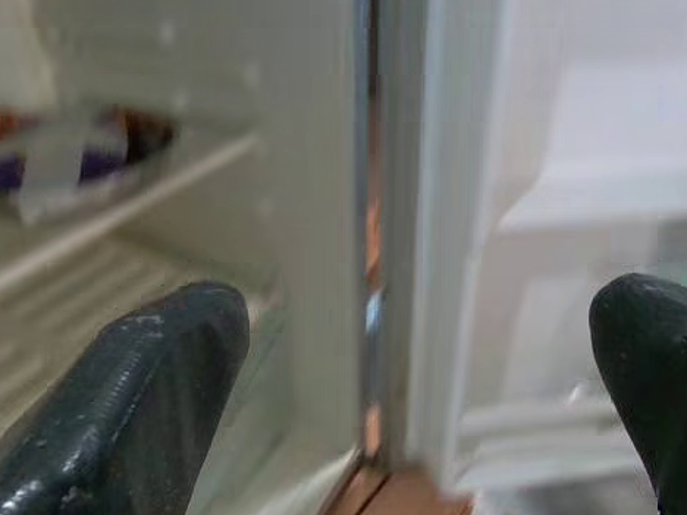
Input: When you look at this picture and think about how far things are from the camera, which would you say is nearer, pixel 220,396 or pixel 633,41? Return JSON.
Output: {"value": "pixel 220,396"}
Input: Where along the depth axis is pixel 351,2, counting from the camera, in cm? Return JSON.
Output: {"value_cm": 43.9}
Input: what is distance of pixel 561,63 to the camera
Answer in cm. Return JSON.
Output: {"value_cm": 45.5}
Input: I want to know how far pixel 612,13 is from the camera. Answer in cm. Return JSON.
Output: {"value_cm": 43.4}
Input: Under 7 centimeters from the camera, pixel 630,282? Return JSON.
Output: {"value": false}
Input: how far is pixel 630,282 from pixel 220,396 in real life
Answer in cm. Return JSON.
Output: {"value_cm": 6.8}
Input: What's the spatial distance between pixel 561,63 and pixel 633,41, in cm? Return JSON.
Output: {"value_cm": 5.6}
